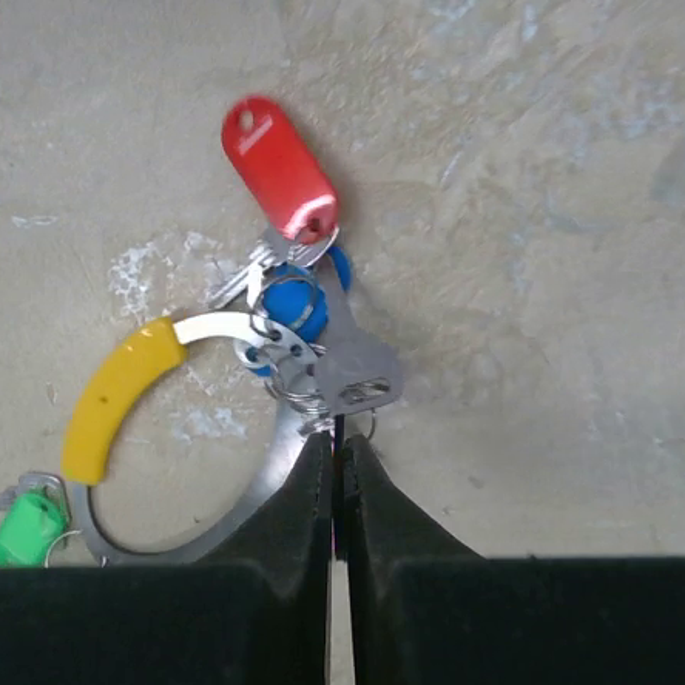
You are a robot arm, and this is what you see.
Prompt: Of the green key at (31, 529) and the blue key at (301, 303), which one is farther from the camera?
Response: green key

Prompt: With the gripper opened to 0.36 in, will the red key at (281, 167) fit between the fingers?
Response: no

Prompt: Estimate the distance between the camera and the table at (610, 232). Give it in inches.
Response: 7

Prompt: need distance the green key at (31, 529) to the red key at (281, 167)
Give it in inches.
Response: 7

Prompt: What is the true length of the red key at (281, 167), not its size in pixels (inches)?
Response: 2

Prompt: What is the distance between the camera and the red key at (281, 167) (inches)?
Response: 7

